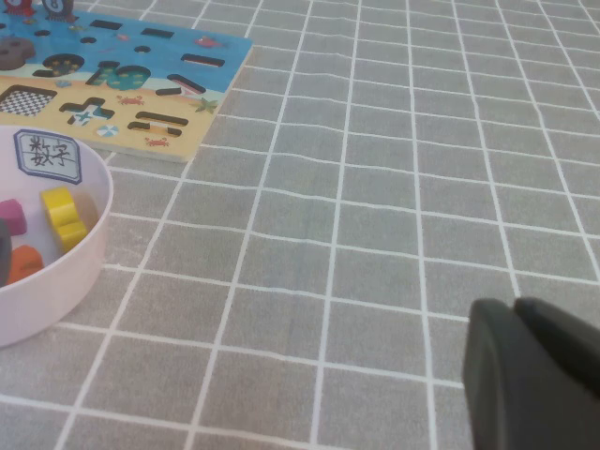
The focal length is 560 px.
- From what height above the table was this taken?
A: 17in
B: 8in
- B
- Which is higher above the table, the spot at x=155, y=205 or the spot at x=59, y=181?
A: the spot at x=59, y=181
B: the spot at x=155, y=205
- A
